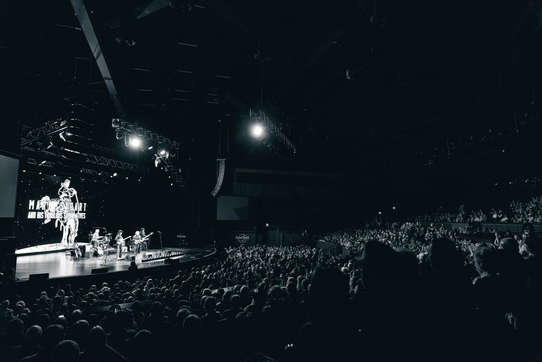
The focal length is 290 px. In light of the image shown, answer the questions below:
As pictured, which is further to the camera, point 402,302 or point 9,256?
point 9,256

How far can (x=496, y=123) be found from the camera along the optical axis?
1520cm

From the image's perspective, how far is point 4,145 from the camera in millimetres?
7656

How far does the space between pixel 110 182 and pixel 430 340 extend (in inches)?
731

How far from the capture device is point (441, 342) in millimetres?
2092

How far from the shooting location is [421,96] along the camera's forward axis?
13164mm

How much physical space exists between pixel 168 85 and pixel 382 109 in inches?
417

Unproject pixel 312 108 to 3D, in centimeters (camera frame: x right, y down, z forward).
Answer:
(196, -344, 1366)

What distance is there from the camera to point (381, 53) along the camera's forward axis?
26.0 ft

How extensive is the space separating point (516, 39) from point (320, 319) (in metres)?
10.2

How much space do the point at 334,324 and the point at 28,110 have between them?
1392cm

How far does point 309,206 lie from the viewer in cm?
2527

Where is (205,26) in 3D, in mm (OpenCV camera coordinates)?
(-1970, -4610, 8625)

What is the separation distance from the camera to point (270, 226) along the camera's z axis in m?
24.4

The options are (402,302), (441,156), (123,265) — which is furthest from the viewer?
(441,156)

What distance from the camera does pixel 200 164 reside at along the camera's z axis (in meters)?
20.6

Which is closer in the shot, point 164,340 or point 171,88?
point 164,340

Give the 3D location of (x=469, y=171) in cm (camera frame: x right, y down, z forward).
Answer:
(1353, -63, 1966)

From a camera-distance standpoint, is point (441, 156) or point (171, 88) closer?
point (171, 88)

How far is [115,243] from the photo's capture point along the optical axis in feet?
59.6

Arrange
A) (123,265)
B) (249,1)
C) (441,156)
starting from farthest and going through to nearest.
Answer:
(441,156) → (123,265) → (249,1)

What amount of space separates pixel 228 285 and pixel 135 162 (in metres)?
12.2

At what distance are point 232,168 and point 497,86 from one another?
1780cm
